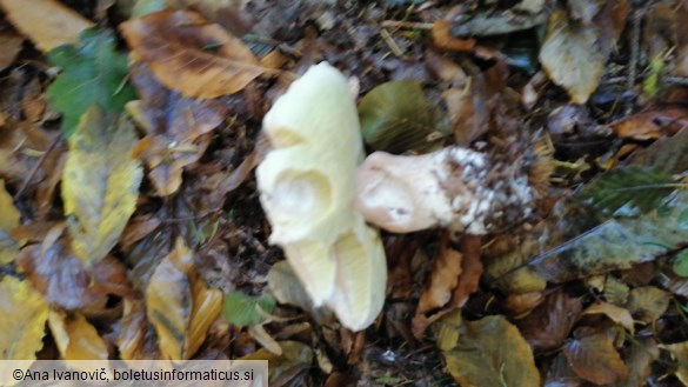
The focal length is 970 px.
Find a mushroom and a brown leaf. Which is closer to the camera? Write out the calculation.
Mushroom: pixel (322, 197), depth ≈ 43.9 cm
Brown leaf: pixel (192, 53), depth ≈ 50.8 cm
Comparison: 43.9 < 50.8
Answer: mushroom
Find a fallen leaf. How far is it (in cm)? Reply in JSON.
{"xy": [100, 184], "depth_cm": 51.1}
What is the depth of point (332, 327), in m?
0.521
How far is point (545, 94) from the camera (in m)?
0.518
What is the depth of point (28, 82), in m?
0.539
